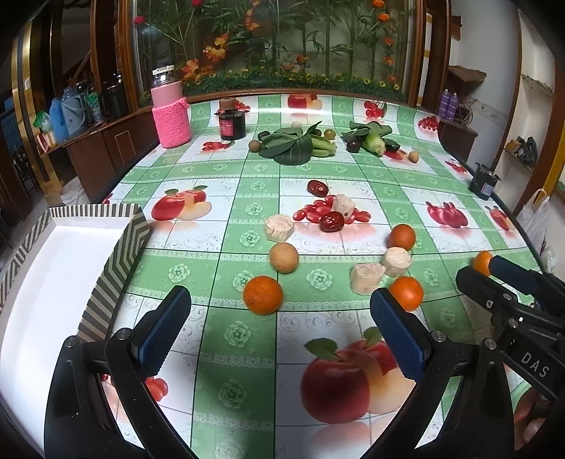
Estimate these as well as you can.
- What depth would a depth sensor at the camera report for the spot at x=152, y=246? No need to be exact.
- 217 mm.
- Distance to the spot at x=207, y=250 exceeds distance to the spot at x=463, y=282 by how much? No need to be exact.
- 106 mm.
- Which lies at the greater depth: the spot at x=202, y=315 or the spot at x=403, y=325?
- The spot at x=202, y=315.
